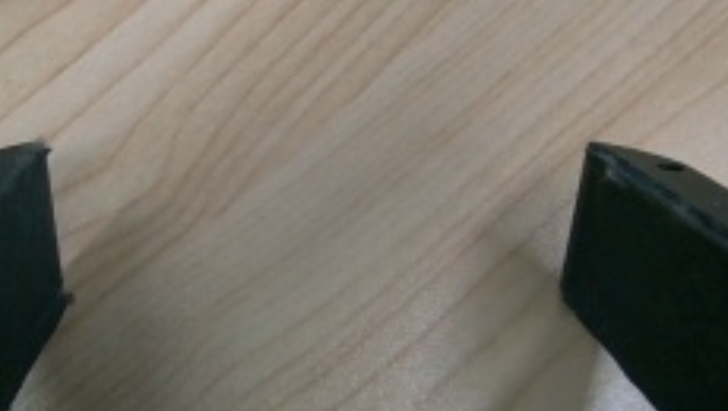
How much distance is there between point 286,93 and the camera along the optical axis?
0.382ft

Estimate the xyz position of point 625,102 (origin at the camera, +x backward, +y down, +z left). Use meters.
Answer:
(-0.125, -0.018, -0.044)

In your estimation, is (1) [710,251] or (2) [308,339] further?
(2) [308,339]

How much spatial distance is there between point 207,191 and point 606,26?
79 mm

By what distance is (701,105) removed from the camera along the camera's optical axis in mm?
127

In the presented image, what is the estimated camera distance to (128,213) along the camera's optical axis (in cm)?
10.3

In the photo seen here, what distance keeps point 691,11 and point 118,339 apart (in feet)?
0.385

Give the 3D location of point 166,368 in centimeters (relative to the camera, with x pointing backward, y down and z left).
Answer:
(-9.4, 2.3, 2.8)

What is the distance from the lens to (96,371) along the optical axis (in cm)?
9.3

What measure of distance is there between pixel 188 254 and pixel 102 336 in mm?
17

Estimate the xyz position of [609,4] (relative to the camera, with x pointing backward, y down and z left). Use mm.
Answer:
(-134, -37, -45)

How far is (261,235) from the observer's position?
0.105 metres

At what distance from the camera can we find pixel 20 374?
0.246 ft

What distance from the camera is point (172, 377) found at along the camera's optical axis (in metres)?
0.094

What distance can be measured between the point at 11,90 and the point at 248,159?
0.140 ft

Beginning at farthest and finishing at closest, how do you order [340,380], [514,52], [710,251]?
[514,52], [340,380], [710,251]

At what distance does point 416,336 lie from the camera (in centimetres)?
10.2

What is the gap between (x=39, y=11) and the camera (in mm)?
117

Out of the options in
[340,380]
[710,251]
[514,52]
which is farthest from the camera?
[514,52]

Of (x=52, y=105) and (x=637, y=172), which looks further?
(x=52, y=105)

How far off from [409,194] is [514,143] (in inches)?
0.81

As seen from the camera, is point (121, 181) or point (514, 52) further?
point (514, 52)
